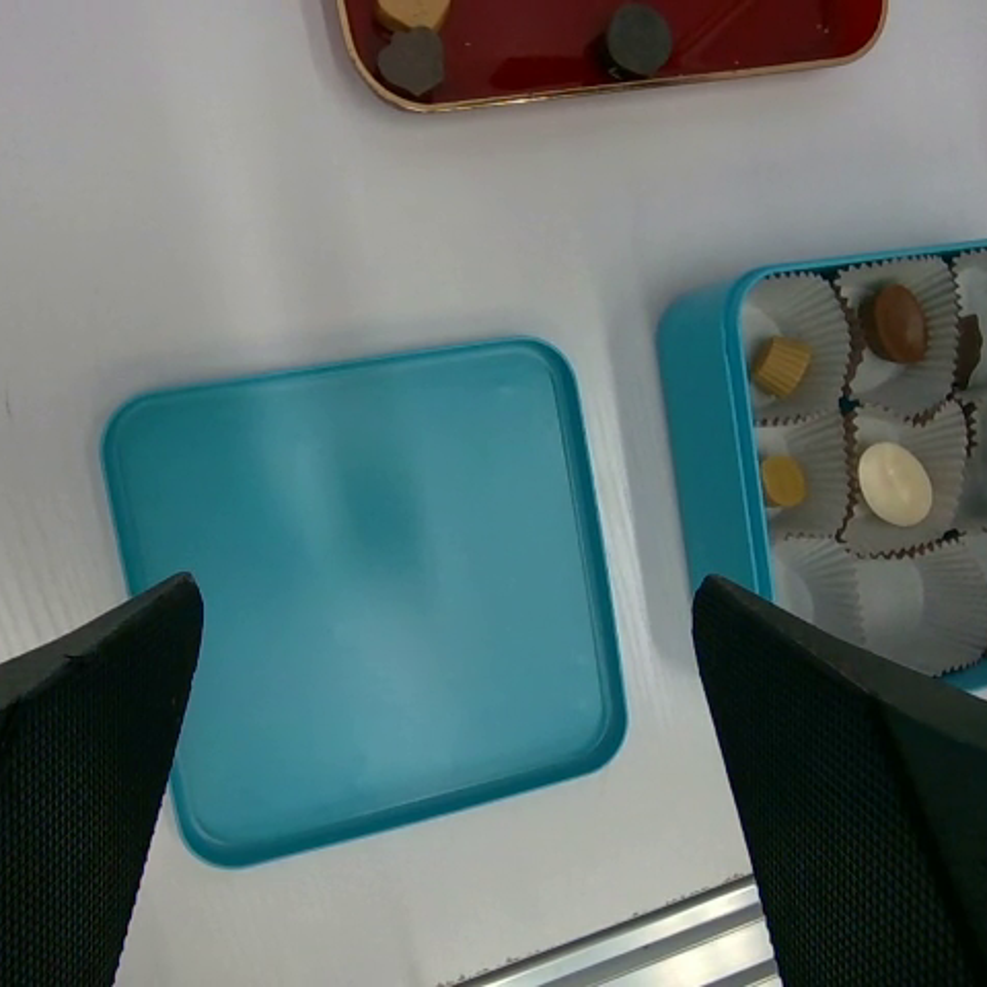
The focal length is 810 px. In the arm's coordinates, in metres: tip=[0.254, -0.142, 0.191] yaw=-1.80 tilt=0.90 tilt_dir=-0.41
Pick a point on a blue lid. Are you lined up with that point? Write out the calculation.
Blue lid: pixel (383, 523)
Where the gripper would land if lowered vertically: (349, 542)
Error right in the image ~ 0.013 m
Error up in the image ~ 0.008 m
Image right, in the arm's axes = (cos(yaw), sin(yaw)) = (cos(-1.80), sin(-1.80)) = (-0.227, -0.974)
Image up, in the arm's axes = (-sin(yaw), cos(yaw)) = (0.974, -0.227)
Move = error right * image right + error up * image up = 0.013 * (-0.227, -0.974) + 0.008 * (0.974, -0.227) = (0.005, -0.014) m
Target = tip + move = (0.254, -0.142) + (0.005, -0.014) = (0.259, -0.156) m
Distance to move = sqrt(0.005**2 + (-0.014)**2) = 0.015 m
Lined up (within 0.02 m)? 0.015 < 0.02, so yes
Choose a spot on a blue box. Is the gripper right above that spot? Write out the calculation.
Blue box: pixel (702, 364)
Where the gripper would land if lowered vertically: (349, 542)
Error right in the image ~ 0.135 m
Error up in the image ~ 0.072 m
Image right, in the arm's axes = (cos(yaw), sin(yaw)) = (cos(-1.80), sin(-1.80)) = (-0.227, -0.974)
Image up, in the arm's axes = (-sin(yaw), cos(yaw)) = (0.974, -0.227)
Move = error right * image right + error up * image up = 0.135 * (-0.227, -0.974) + 0.072 * (0.974, -0.227) = (0.039, -0.148) m
Target = tip + move = (0.254, -0.142) + (0.039, -0.148) = (0.293, -0.290) m
Distance to move = sqrt(0.039**2 + (-0.148)**2) = 0.153 m
Lined up (within 0.02 m)? 0.153 >= 0.02, so no
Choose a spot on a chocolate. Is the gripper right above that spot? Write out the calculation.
Chocolate: pixel (895, 323)
Where the gripper would land if lowered vertically: (349, 542)
Error right in the image ~ 0.239 m
Error up in the image ~ 0.097 m
Image right, in the arm's axes = (cos(yaw), sin(yaw)) = (cos(-1.80), sin(-1.80)) = (-0.227, -0.974)
Image up, in the arm's axes = (-sin(yaw), cos(yaw)) = (0.974, -0.227)
Move = error right * image right + error up * image up = 0.239 * (-0.227, -0.974) + 0.097 * (0.974, -0.227) = (0.040, -0.255) m
Target = tip + move = (0.254, -0.142) + (0.040, -0.255) = (0.294, -0.397) m
Distance to move = sqrt(0.040**2 + (-0.255)**2) = 0.258 m
Lined up (within 0.02 m)? 0.258 >= 0.02, so no
